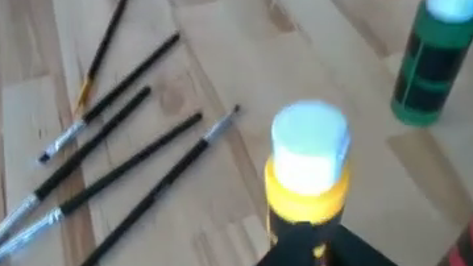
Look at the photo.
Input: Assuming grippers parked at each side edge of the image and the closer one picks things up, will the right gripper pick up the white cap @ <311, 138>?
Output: yes
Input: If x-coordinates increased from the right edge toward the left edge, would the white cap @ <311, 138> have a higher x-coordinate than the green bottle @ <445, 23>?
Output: yes
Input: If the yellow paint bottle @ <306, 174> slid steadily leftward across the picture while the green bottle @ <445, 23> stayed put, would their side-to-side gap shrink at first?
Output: no
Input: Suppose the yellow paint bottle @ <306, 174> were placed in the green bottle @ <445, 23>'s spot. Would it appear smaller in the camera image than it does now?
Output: yes
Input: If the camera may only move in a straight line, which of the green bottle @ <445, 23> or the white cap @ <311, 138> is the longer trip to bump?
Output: the green bottle
